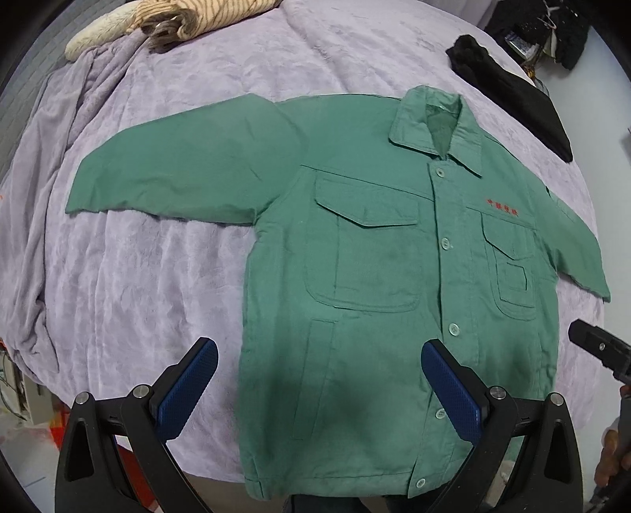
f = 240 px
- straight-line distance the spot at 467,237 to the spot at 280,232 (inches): 9.7
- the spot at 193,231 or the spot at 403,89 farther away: spot at 403,89
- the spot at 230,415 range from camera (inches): 8.7
